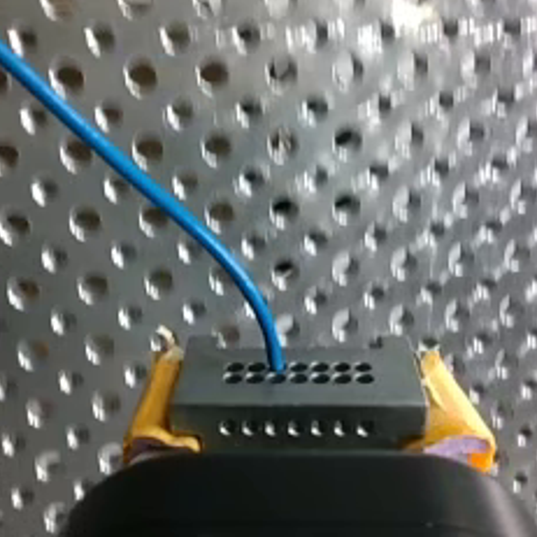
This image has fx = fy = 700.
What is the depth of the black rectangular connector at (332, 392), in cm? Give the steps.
Real span ≈ 4.1 cm
Edges: (173, 392), (424, 392)
Span in pixels = 424 - 173 = 251 px
Depth = focal length × real span / span in pixels = 700 × 4.1 / 251 = 11.4 cm
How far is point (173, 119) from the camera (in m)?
0.205
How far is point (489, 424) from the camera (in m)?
0.260
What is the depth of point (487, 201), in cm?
23.0
